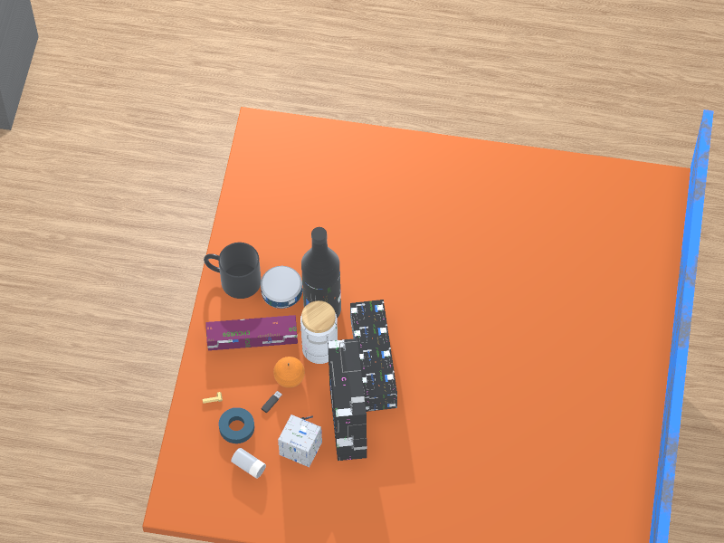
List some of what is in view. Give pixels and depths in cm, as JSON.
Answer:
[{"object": "jar", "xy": [318, 330], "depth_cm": 426.5}, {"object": "mug", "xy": [237, 270], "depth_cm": 449.3}]

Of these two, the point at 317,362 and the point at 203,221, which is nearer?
the point at 317,362

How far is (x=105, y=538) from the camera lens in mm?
5208

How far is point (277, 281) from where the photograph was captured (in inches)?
174.95

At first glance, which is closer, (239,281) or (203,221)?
(239,281)

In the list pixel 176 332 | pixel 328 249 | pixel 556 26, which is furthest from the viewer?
pixel 556 26

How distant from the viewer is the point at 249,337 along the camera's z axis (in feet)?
14.351

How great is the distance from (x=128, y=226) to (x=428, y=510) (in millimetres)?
1688

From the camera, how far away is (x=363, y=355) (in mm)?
4323

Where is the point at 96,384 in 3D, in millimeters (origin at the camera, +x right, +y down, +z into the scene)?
(-659, 280, 5412)

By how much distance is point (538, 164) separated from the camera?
4.620m

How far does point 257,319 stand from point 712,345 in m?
1.522

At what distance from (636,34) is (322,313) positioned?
6.488 feet

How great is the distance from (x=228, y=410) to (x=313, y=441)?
20.1 centimetres

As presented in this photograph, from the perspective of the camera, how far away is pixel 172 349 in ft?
17.909

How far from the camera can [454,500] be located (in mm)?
4240

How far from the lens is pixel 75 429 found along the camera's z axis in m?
5.352

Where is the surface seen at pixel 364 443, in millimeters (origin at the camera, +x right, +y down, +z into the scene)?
(4, 334, 4226)
